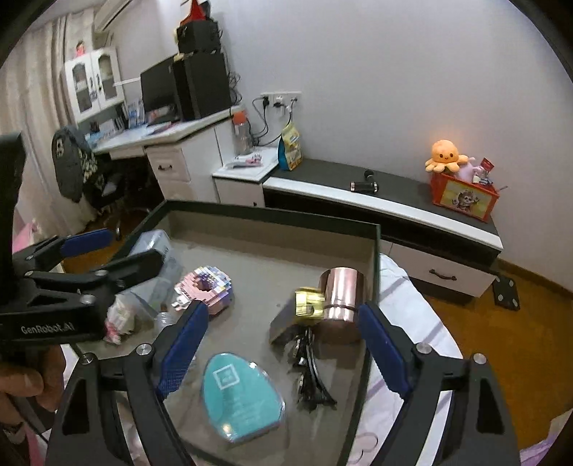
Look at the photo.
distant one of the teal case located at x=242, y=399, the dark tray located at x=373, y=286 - The dark tray.
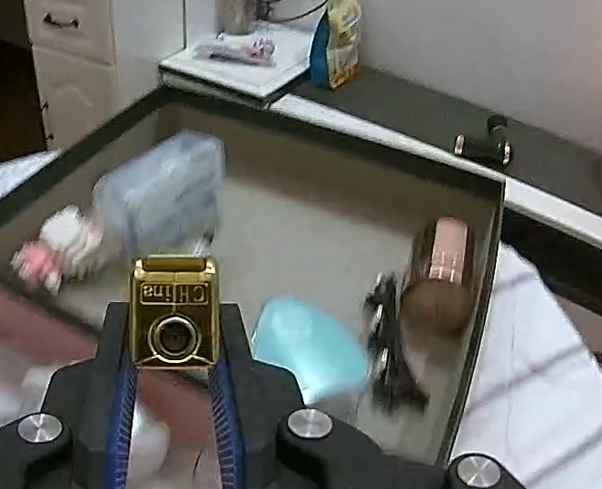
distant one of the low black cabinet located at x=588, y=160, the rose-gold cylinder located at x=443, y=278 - The low black cabinet.
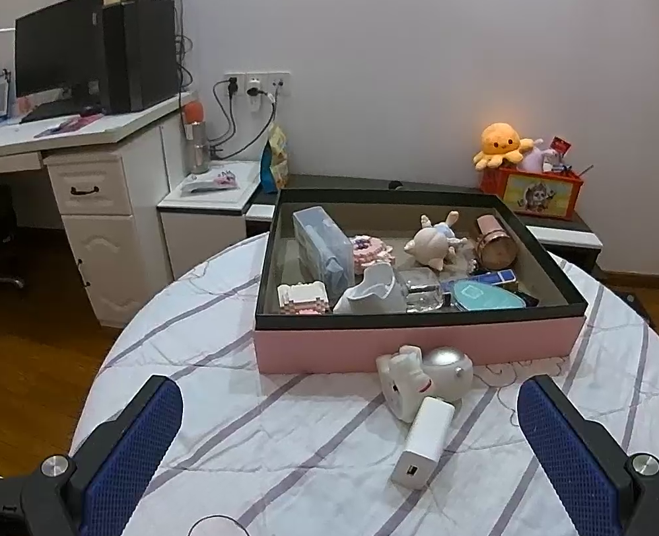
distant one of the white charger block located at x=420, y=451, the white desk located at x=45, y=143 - The white desk.
